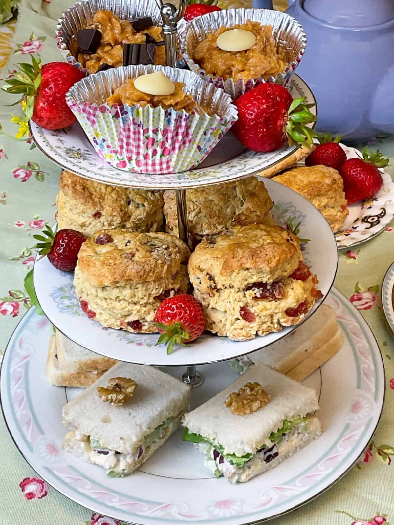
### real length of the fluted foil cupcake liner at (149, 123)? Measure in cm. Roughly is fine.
around 9cm

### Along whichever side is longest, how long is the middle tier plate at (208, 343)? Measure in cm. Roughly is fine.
It's 17cm long.

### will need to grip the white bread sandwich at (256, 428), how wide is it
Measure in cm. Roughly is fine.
Around 9cm across.

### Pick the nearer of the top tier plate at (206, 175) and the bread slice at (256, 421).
Should be the top tier plate.

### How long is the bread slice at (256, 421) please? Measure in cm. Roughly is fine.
About 9cm, I think.

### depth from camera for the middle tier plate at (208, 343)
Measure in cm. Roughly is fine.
Estimated at 54cm.

